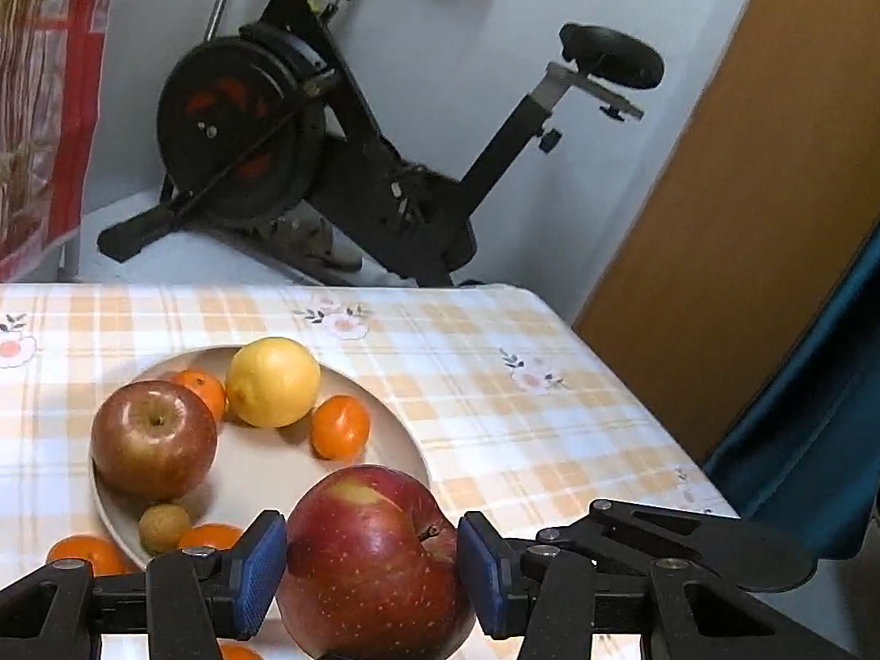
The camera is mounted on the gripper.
Q: With the camera held level facing south, which way from centre lies the beige plate at pixel <264, 469>, west or east?
A) east
B) west
A: A) east
Q: Does the lemon at pixel <272, 375> fall short of being as close to the camera as the exercise bike at pixel <246, 139>?
A) no
B) yes
A: A) no
Q: In pixel coordinates where y counts downward from the top row, which of the exercise bike at pixel <246, 139> or the lemon at pixel <272, 375> has the smaller y value?
A) the lemon
B) the exercise bike
A: B) the exercise bike
